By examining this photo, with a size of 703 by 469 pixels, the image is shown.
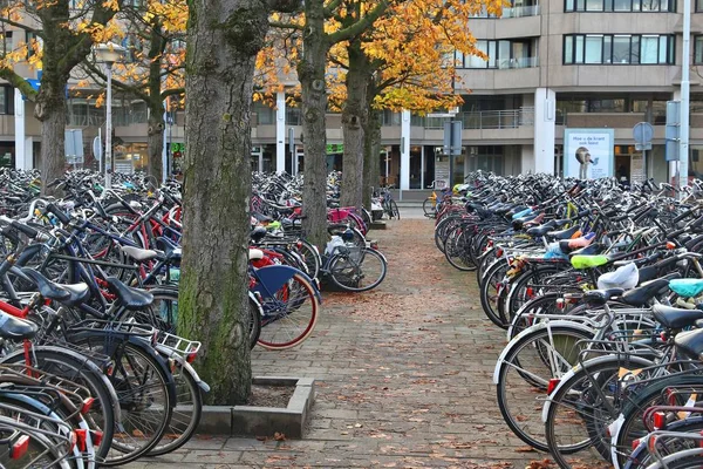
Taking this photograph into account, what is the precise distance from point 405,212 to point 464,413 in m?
28.4

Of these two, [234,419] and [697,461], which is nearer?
[697,461]

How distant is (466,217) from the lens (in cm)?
1470

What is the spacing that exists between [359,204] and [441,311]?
680 cm

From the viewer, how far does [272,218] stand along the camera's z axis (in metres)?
12.1

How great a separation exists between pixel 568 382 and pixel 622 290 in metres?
0.68

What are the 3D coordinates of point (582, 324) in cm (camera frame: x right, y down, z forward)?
(132, 51, 525)

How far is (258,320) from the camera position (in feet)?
24.9

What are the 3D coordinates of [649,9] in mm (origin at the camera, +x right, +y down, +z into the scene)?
(15639, -11767, 48438)

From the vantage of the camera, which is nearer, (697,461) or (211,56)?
(697,461)

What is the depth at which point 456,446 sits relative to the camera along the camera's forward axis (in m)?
5.48

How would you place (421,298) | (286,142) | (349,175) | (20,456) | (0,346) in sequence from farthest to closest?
(286,142) > (349,175) > (421,298) > (0,346) > (20,456)

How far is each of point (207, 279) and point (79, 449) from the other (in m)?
2.43

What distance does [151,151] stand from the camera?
23.8 meters

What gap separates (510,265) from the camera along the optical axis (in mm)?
8055

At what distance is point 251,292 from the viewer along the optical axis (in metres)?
7.57

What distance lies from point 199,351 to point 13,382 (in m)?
2.19

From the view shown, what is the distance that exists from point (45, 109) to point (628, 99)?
4219cm

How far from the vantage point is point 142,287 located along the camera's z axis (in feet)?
21.5

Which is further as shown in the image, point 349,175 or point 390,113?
point 390,113

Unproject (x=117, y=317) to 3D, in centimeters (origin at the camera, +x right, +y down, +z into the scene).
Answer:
(-133, 47, 527)

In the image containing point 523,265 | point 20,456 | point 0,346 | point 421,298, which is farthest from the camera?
point 421,298

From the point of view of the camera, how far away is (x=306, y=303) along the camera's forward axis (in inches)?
327
